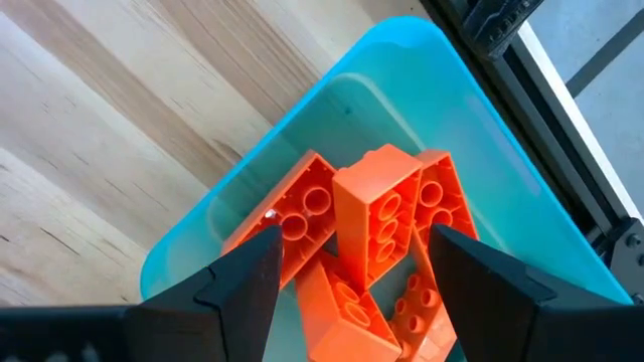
Input: If I wanted my jaws lined up with the teal bin near (398, 96), how far would I slide sideways? Report lengths in cm. Just the number. Use signs: + is right.
Output: 2.6
Input: Advance the TCP 6 cm along its approach direction: would it remain short of the teal bin near (398, 96)?
Output: yes
